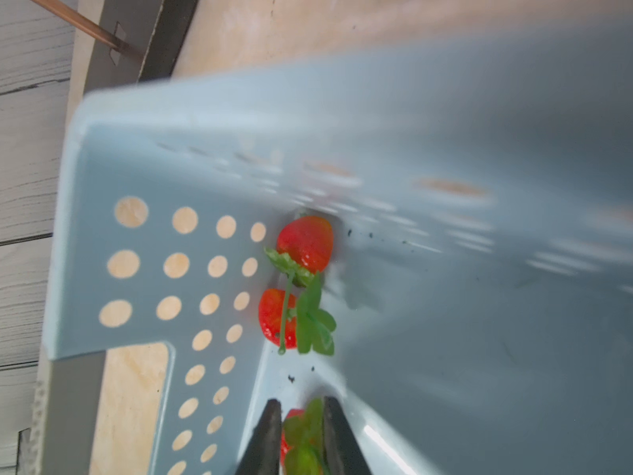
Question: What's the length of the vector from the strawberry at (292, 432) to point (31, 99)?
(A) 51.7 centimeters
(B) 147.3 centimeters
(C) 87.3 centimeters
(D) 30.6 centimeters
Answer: (A)

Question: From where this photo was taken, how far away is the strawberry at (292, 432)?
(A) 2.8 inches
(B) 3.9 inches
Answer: (B)

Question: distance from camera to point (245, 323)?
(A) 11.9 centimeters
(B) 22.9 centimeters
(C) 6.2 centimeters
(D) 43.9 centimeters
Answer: (A)

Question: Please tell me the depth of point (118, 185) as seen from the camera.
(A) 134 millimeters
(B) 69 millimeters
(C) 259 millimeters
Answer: (B)

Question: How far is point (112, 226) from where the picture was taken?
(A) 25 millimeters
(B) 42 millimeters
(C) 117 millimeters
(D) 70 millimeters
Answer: (D)

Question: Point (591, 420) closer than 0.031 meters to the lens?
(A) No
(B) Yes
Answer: (A)

